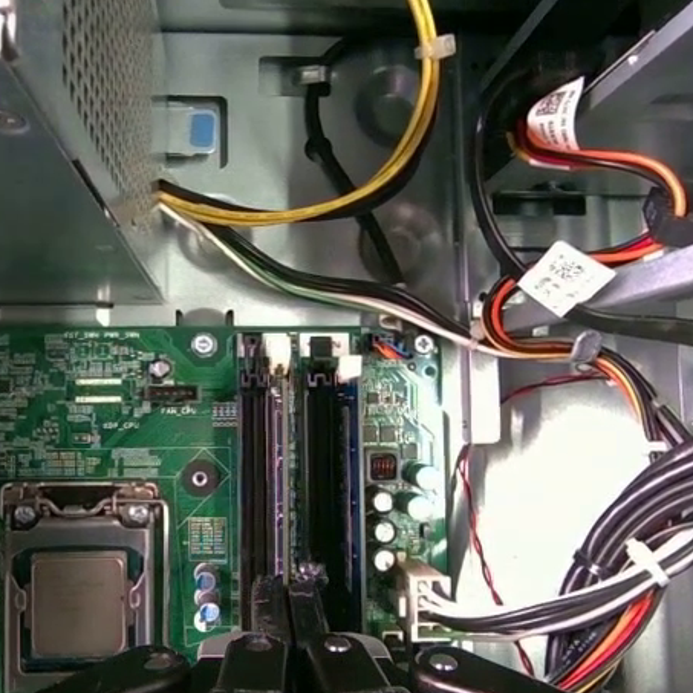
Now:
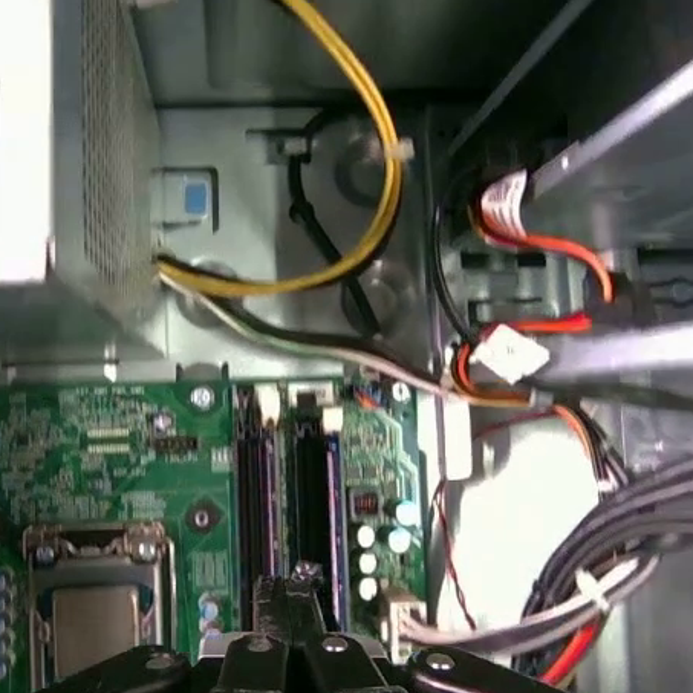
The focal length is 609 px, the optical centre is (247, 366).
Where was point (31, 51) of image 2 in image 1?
out of view
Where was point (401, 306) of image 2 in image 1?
[425, 255]
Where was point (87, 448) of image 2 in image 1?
[75, 398]
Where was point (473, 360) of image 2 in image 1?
[512, 299]
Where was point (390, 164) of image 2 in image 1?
[427, 64]
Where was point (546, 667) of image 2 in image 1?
[592, 647]
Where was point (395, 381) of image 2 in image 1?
[418, 334]
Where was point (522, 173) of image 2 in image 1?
[578, 81]
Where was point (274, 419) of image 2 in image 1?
[284, 367]
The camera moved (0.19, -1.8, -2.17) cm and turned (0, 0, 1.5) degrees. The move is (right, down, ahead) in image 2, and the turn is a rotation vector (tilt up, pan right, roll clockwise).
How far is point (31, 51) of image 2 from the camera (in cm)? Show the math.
In image 1: out of view, so can't triangulate
Depth by eye ≈ 8.2 cm
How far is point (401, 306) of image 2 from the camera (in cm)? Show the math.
In image 1: (425, 255)
Lens distortion: small
Corrected for the turn = (425, 255) rotated by (0, 0, -1.5) degrees = (422, 250)
Disparity in y = 250 − 306 = -56 px
Pixels from centre = 250 − 366 = -116 px
Depth = (focal length × move down − pixels from centre × move ahead) / disparity = (609 × (-1.8) − (-116) × (-2.17)) / (-56) = (-1096.2 − 251.72) / (-56) = -1347.92 / (-56) = 24.1 cm
